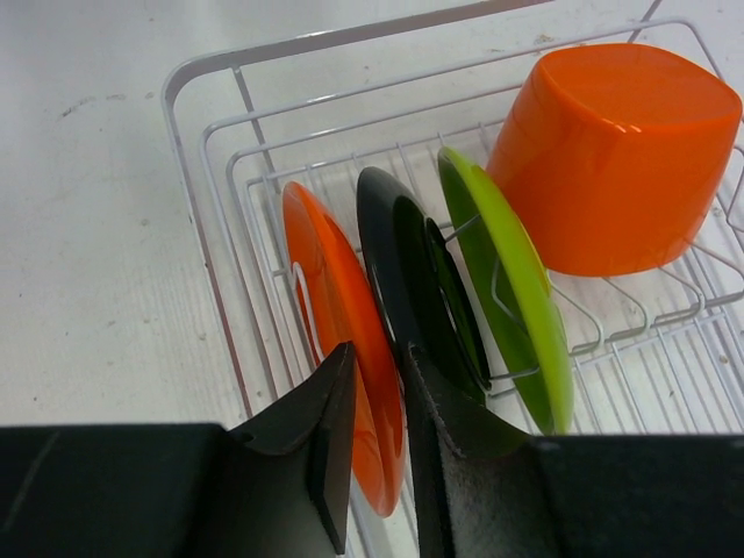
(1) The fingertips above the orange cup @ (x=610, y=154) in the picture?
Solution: No.
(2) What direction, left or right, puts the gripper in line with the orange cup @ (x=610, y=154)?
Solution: Right.
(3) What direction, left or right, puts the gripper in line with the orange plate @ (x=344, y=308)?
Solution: Left.
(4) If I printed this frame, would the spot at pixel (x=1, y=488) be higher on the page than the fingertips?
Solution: No.
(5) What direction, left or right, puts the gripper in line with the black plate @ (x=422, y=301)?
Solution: Right.
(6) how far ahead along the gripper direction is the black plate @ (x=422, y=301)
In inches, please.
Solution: 0.7 in.
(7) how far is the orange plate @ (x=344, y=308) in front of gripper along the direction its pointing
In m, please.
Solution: 0.011 m.
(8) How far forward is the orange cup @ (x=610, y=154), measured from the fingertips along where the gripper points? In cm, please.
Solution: 8.5 cm.
